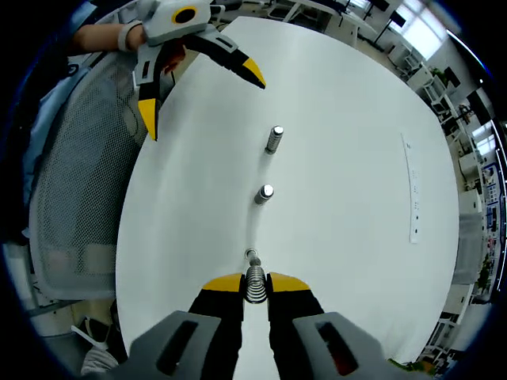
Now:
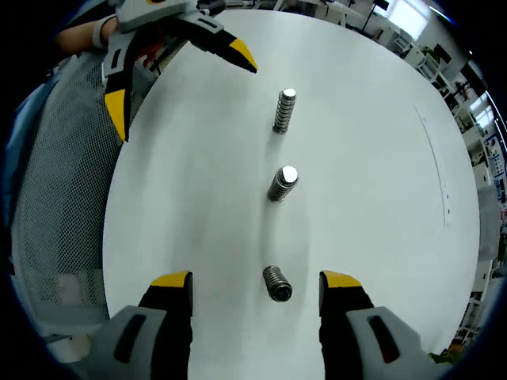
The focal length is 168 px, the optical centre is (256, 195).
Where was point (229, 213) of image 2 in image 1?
[225, 209]
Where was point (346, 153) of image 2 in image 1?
[322, 173]
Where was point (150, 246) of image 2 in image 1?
[162, 228]
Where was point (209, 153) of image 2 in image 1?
[214, 161]
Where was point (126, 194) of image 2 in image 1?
[143, 185]
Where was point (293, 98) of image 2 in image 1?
[281, 133]
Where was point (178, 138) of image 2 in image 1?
[190, 146]
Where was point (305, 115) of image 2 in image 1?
[294, 138]
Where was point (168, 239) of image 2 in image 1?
[177, 224]
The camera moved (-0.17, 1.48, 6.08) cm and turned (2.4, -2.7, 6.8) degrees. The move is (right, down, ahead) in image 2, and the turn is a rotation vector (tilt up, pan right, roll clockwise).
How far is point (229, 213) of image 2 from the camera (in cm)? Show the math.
In image 1: (225, 209)
Lens distortion: small
Without the rotation = (225, 209) rotated by (-2.4, 2.7, -6.8) degrees = (235, 219)
Shift in x = 235 - 229 = 6 px, too small to triangulate
Estimated depth: about 16.1 cm
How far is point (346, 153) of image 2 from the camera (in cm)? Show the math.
In image 1: (322, 173)
Lens distortion: too large to triangulate
Estimated depth: about 18.2 cm
